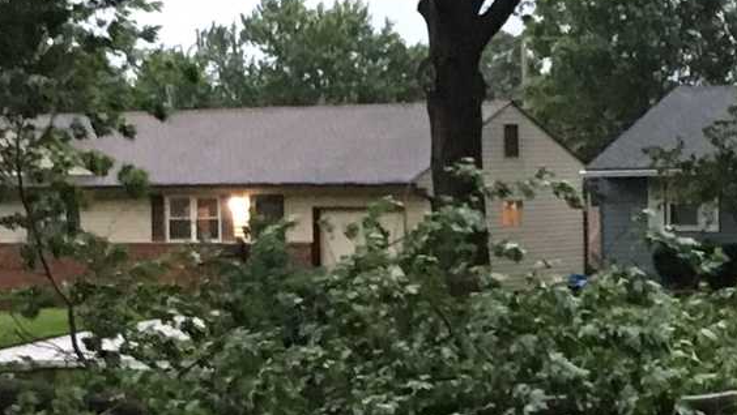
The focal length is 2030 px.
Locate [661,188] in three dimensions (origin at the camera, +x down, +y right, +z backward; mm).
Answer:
(-379, 5796, -40053)

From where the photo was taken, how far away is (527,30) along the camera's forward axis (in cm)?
5973

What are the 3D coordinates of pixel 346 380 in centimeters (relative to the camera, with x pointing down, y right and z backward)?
(103, -13, -1211)

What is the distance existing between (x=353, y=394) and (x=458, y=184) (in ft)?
38.8

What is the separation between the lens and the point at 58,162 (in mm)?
17248

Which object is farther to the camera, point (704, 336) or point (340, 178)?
point (340, 178)

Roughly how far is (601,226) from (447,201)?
34455 millimetres

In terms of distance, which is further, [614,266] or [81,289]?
[81,289]

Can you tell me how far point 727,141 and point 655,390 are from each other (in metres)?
19.7

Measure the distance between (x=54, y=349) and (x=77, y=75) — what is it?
156 inches

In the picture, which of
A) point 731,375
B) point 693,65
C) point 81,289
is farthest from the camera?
point 693,65

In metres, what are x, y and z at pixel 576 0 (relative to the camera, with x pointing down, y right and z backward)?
(-7.57, 7.62, -74.52)

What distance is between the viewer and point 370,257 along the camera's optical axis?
42.1ft

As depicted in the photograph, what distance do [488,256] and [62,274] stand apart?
21416mm

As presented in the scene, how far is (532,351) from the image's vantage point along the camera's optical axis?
456 inches

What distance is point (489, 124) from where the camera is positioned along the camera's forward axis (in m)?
48.2

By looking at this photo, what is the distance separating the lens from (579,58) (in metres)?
73.0

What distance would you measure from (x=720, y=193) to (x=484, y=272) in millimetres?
18336

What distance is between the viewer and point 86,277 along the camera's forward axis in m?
15.1

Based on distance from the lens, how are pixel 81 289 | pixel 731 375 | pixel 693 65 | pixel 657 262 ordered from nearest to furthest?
1. pixel 731 375
2. pixel 81 289
3. pixel 657 262
4. pixel 693 65

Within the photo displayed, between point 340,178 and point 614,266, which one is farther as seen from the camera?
point 340,178

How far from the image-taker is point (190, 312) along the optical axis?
13597 millimetres

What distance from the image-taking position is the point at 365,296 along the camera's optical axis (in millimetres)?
12455
